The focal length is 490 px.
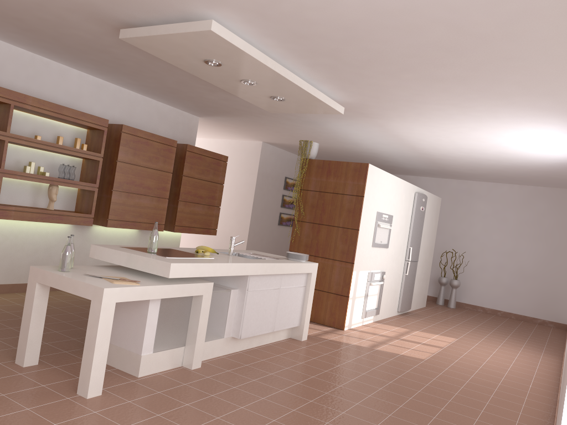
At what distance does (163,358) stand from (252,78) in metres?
2.39

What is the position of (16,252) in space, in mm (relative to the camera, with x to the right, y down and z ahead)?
(-2799, 421, 5144)

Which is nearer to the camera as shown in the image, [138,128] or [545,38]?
[545,38]

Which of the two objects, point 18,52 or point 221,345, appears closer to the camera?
point 221,345

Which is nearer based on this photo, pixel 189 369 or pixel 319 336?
pixel 189 369

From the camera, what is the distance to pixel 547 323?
348 inches

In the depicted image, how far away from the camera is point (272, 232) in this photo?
9.36 m

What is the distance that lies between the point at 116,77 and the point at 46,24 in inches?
58.6

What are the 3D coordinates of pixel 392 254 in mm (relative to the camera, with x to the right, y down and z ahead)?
(1543, 601, 6966)

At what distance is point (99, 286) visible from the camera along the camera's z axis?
2.86m

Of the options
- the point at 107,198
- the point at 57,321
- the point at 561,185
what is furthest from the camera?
the point at 561,185

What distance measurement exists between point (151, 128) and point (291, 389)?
13.9ft

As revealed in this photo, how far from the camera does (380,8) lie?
2.86 m

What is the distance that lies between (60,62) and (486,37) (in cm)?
432

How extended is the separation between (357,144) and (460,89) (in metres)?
3.44

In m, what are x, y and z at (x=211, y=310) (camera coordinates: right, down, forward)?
(-0.57, 0.78, 3.88)

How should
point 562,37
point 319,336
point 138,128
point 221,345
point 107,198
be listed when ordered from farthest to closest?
point 138,128 → point 107,198 → point 319,336 → point 221,345 → point 562,37

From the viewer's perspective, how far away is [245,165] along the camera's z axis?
8863 mm

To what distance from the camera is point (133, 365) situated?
10.9ft

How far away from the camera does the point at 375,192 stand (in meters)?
6.10

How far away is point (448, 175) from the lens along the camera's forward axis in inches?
373

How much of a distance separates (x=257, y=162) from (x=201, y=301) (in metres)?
5.34

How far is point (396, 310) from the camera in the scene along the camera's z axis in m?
7.47
